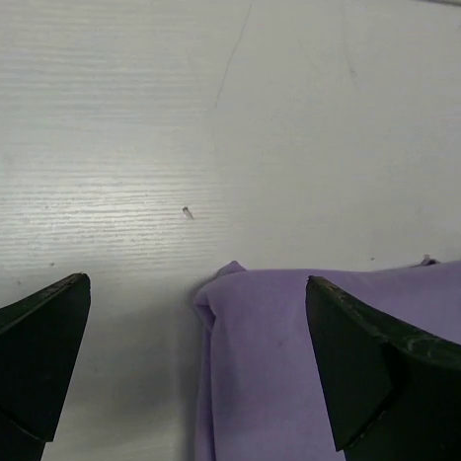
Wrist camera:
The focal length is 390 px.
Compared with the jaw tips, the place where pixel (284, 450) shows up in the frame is lower.
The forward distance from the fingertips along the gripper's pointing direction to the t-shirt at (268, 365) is 8 millimetres.
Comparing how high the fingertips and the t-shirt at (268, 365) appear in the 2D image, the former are higher.
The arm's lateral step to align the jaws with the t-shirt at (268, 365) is 41 millimetres right.
